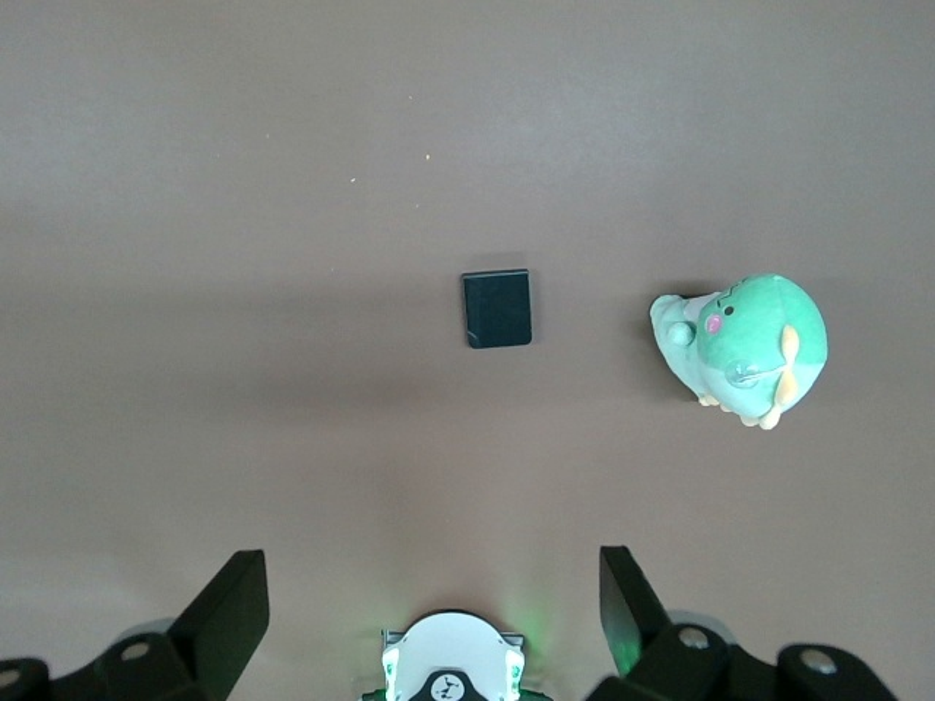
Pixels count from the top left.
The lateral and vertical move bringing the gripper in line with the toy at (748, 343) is ten inches right and one inch up.
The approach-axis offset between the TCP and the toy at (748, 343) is twelve inches.
